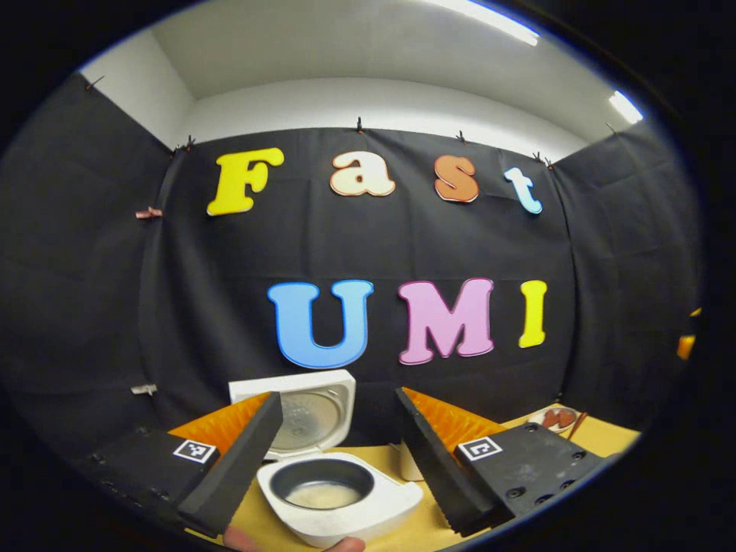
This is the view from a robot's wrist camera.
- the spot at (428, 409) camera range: 4.3 inches
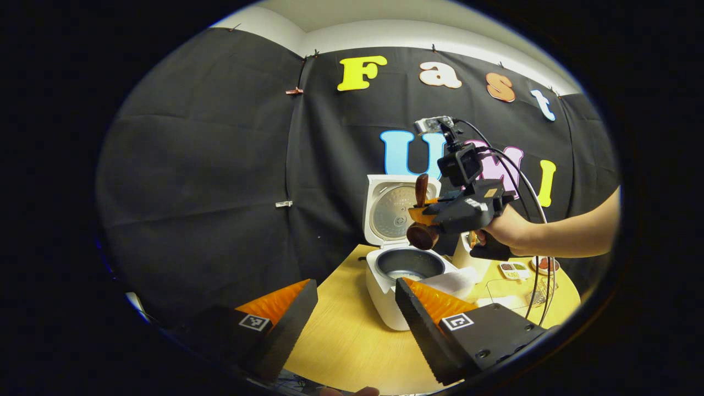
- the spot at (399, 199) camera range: 19.7 inches
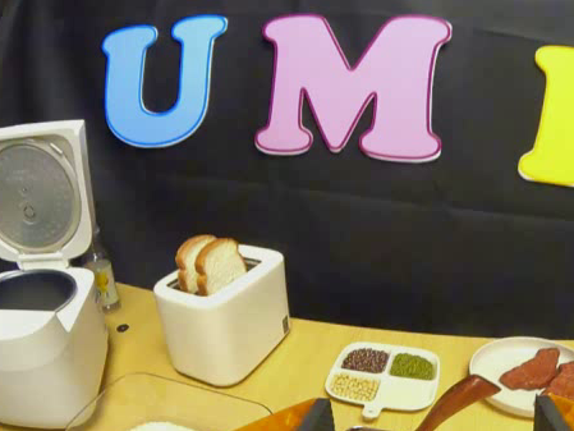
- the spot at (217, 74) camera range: 31.0 inches
